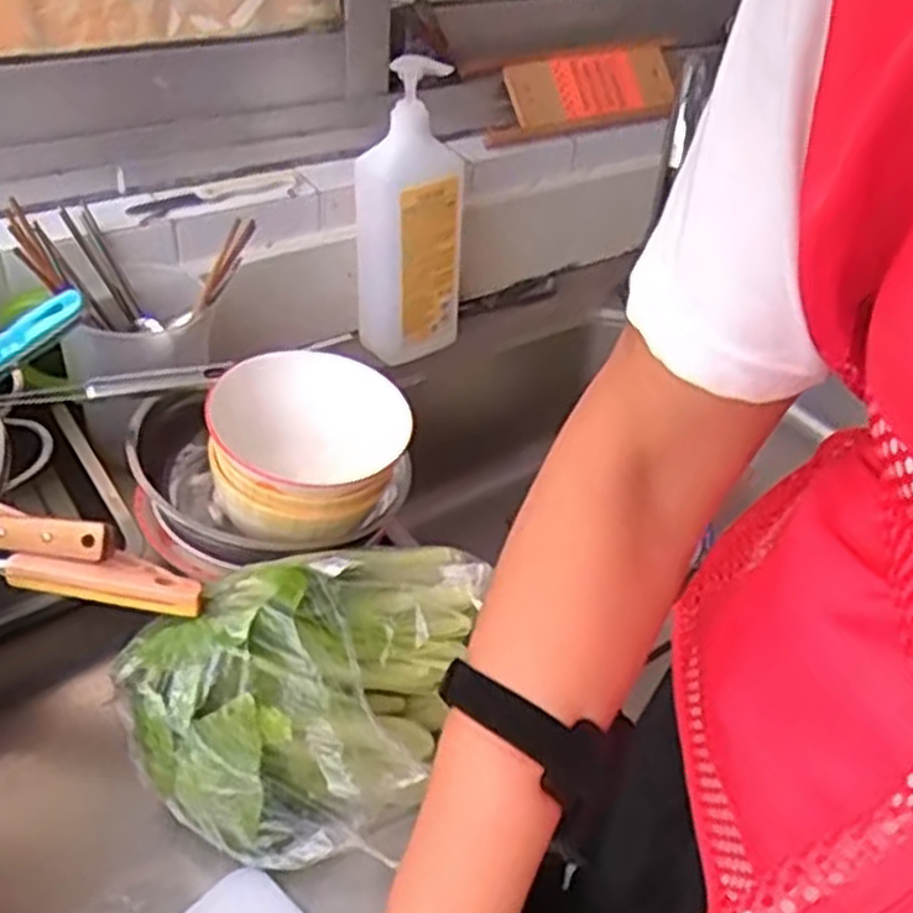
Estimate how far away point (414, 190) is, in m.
0.899
